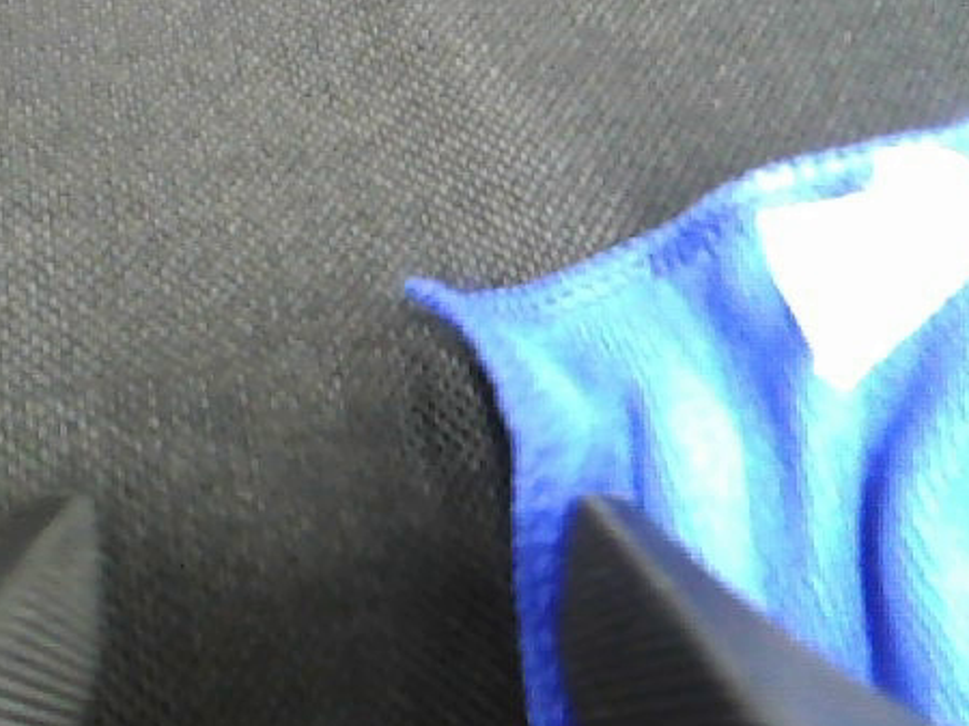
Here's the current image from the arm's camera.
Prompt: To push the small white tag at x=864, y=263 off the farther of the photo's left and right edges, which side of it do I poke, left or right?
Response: right

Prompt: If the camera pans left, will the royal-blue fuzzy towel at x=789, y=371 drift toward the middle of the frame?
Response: no

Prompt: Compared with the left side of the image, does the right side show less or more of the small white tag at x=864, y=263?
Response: more

